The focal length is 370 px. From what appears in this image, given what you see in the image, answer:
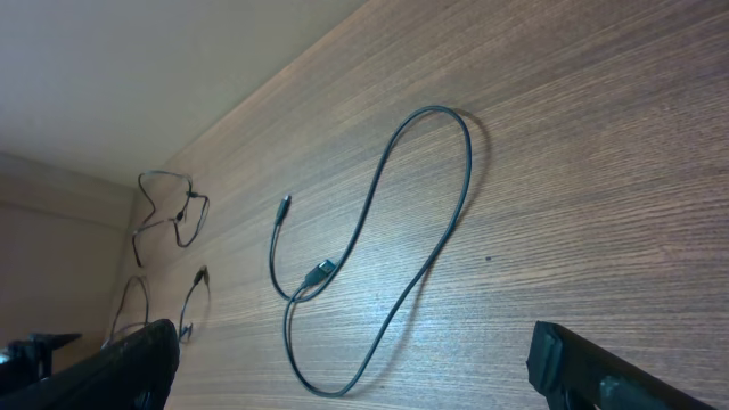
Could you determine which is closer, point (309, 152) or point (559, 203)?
point (559, 203)

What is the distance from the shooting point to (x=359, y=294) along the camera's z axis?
0.35m

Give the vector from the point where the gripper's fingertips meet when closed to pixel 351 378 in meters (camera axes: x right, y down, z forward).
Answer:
(-0.008, 0.124, 0.240)

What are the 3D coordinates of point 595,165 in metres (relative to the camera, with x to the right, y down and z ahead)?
(0.157, -0.026, 0.245)

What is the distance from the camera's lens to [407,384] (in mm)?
295

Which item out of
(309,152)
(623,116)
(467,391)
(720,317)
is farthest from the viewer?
(309,152)

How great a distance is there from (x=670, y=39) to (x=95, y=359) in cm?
32.9

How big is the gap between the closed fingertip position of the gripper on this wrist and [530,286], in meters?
0.20

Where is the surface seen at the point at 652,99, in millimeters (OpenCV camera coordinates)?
(186, -67, 233)

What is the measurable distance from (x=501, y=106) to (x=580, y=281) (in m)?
0.15

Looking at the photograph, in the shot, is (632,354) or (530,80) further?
(530,80)

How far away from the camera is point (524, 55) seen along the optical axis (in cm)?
30.3

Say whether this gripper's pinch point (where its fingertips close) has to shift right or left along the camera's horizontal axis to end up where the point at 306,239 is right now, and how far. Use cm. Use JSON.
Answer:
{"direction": "left", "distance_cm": 6.2}

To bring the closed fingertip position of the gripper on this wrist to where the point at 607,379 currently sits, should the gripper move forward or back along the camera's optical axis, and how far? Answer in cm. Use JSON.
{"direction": "back", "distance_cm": 2.6}

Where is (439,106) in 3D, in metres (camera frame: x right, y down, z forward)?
(0.073, -0.091, 0.346)

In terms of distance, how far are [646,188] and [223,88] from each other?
60.8cm

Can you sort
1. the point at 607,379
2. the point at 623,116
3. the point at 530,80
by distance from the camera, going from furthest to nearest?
the point at 530,80 > the point at 623,116 > the point at 607,379

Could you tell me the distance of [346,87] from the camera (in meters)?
0.46

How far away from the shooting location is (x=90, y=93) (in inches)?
24.83

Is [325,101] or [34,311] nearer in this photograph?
[325,101]

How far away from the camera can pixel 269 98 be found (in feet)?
1.93

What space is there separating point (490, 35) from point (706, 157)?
0.19 metres

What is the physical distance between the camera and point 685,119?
0.719 feet

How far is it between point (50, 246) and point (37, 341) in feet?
0.83

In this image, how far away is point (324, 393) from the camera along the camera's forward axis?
13.80 inches

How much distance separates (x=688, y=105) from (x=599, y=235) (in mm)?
92

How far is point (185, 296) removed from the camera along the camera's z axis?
23.85 inches
